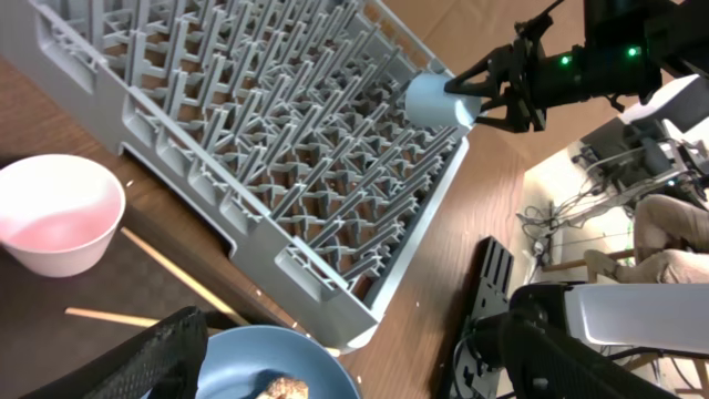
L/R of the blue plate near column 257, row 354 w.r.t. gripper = left
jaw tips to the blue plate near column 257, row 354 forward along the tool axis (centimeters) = 16
